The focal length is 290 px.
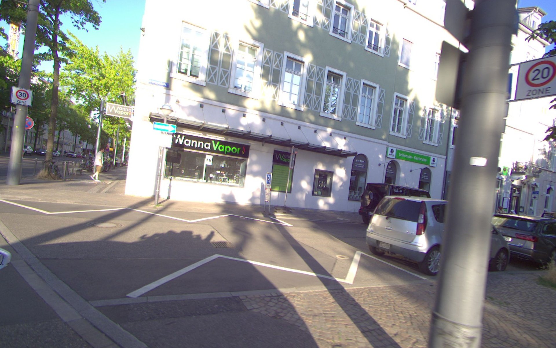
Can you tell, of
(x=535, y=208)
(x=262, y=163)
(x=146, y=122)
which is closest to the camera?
(x=146, y=122)

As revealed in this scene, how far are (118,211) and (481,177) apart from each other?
941 cm

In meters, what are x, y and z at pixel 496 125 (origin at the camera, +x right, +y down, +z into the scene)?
(1.51, -0.38, 1.99)

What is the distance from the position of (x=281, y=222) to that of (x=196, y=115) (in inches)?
250

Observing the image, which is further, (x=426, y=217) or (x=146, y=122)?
(x=146, y=122)

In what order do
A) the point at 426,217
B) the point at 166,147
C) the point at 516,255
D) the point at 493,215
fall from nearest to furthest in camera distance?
1. the point at 493,215
2. the point at 426,217
3. the point at 516,255
4. the point at 166,147

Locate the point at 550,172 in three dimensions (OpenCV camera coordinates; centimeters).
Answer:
(2655, -85, 2798)

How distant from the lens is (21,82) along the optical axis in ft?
132

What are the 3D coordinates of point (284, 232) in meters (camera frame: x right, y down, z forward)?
(0.17, 1.51, 8.83)

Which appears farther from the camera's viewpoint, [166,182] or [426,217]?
[166,182]

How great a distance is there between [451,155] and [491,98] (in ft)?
73.8

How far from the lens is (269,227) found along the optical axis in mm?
9470

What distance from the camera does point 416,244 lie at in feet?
19.0

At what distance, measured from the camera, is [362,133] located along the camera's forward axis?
17.3 m

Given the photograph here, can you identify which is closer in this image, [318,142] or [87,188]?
[87,188]

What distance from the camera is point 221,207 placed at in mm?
12350

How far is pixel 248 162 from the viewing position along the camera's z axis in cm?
1432

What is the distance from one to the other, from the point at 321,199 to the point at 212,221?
834cm

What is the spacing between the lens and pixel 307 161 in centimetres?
1577

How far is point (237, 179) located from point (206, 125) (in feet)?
15.1

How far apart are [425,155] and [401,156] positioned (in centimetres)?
243

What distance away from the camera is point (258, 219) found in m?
10.7

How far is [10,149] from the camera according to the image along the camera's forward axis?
2213 inches
